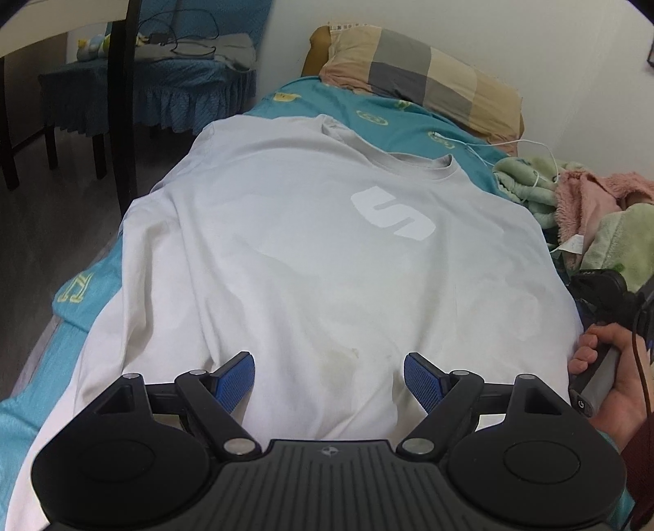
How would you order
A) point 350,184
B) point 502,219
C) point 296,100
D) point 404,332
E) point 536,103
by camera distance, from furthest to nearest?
1. point 536,103
2. point 296,100
3. point 502,219
4. point 350,184
5. point 404,332

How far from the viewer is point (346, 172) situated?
0.34m

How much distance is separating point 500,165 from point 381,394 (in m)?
0.74

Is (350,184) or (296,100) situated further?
(296,100)

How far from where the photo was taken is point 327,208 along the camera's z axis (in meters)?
0.29

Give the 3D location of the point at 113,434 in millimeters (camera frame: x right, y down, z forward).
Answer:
(-52, 36, 53)

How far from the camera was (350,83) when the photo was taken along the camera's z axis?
71.0 cm

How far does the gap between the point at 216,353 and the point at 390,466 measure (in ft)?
0.41

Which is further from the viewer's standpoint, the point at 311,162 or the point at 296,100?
the point at 296,100

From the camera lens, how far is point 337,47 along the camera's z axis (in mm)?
755

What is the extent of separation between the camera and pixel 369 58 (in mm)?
718

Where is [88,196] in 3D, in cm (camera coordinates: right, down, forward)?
(-81.5, -30.1, 75.8)

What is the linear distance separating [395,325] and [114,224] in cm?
87.7

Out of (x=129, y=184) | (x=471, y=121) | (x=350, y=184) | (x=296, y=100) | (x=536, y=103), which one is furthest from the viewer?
(x=536, y=103)

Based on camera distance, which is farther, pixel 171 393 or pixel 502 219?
pixel 502 219

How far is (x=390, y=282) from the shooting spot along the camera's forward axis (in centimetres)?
24.4

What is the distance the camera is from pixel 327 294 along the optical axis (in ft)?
0.71

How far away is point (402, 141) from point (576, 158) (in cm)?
97.0

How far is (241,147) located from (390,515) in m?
0.38

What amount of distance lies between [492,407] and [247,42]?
1201 millimetres

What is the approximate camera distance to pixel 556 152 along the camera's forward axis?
3.276ft

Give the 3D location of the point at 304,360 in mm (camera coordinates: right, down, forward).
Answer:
(-15, 43, 170)

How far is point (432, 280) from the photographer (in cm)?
25.6
